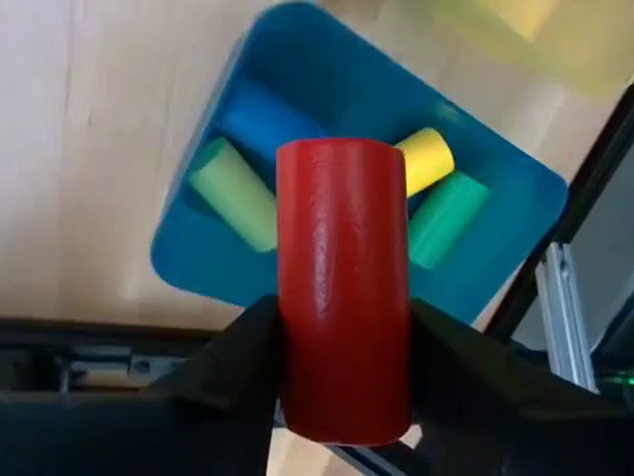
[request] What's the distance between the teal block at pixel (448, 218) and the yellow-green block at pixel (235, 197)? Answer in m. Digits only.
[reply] 0.12
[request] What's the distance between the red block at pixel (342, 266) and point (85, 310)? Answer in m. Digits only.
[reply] 0.23
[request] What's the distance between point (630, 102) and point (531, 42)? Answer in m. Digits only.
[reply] 0.10
